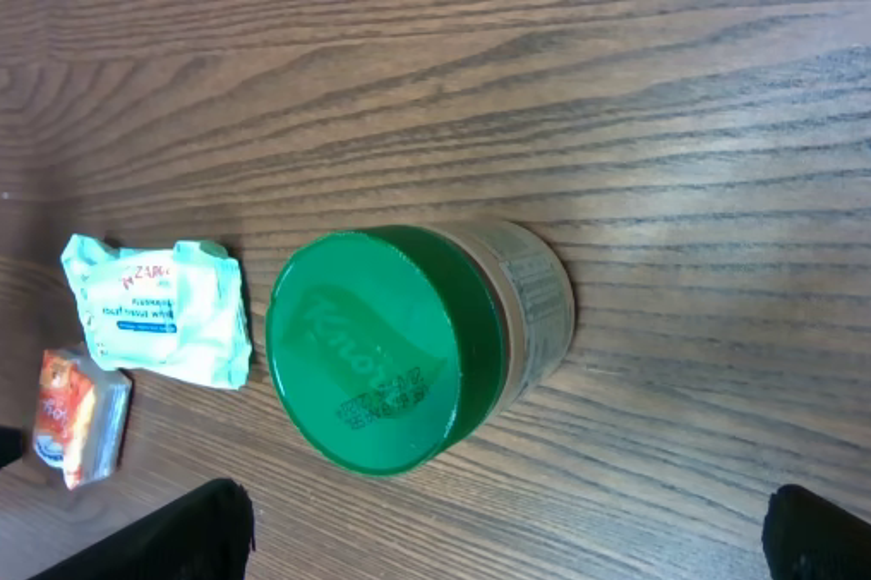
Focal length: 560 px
Operator: If the small orange packet at column 83, row 392 tows the lid behind it, which way is the pair heading in the image, left or right?
Robot: left
Operator: Would 'it's to the left of the small orange packet at column 83, row 392' be a correct hint for locating the lid in this photo?
Robot: no
Operator: Which side of the image, right or left, is nearer to the teal wipes packet at column 156, row 294?
Robot: left
Operator: If the photo is rotated 90 degrees clockwise, which ends up farther left: the small orange packet at column 83, row 392 or the teal wipes packet at column 156, row 294?
Robot: the small orange packet
